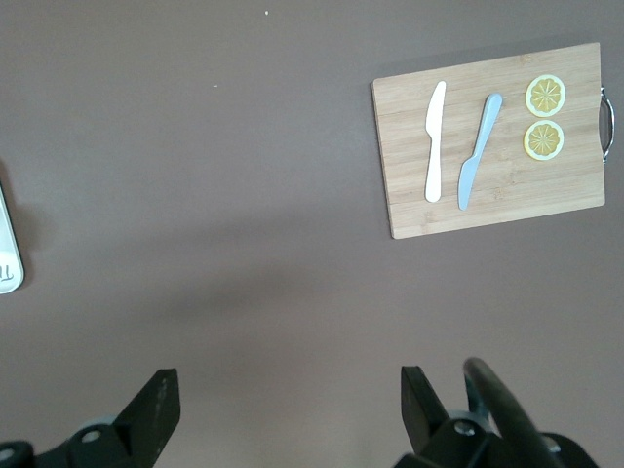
- Find the cutting board. Give the pixel, then the depth in mm.
- column 506, row 199, 570 mm
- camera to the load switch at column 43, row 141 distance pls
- No load switch in view, so I can't say.
- How far into the scene is point column 351, row 172, counting from the camera?
- Close to 571 mm.
